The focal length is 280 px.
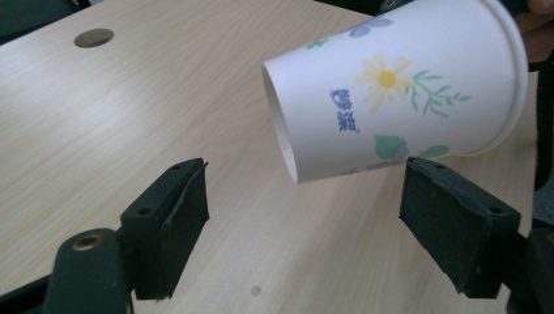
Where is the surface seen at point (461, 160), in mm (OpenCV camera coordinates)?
(166, 3, 250)

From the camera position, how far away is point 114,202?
0.223 m

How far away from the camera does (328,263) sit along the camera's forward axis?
7.66 inches

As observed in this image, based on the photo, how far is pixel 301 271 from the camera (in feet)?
0.628

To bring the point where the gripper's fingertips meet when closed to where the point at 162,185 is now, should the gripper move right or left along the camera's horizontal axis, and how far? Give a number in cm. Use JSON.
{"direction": "left", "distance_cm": 4.3}

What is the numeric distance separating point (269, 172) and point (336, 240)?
78 millimetres

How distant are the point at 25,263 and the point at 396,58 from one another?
0.850 feet

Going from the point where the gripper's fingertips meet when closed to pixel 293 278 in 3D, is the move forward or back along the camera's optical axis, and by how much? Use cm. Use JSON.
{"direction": "forward", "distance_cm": 7.6}

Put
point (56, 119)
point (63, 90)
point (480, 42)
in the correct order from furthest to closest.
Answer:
point (63, 90) > point (56, 119) > point (480, 42)

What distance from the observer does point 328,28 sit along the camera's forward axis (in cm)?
39.0

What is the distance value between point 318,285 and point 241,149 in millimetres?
130

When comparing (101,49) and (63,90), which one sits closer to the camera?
(63,90)

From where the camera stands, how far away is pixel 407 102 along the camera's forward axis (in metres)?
0.099

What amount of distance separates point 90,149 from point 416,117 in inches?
10.58

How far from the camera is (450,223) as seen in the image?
6.5cm

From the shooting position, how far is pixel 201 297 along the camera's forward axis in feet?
0.594

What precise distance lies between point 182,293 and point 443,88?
0.185 m

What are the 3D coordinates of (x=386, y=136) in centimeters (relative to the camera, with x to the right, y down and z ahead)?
(4.0, -0.7, 10.3)

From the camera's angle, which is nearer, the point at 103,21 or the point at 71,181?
the point at 71,181

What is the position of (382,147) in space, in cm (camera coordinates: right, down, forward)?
(4.0, -0.3, 10.5)

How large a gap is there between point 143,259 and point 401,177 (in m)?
0.220

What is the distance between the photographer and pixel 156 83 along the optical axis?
12.43 inches

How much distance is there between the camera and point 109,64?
0.338 m

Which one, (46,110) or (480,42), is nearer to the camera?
(480,42)

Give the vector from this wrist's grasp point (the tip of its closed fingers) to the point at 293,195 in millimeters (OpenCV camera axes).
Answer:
(3, 25, 115)

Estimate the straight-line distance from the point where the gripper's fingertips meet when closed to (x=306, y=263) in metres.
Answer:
0.107

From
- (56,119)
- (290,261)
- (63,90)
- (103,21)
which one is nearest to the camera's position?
(290,261)
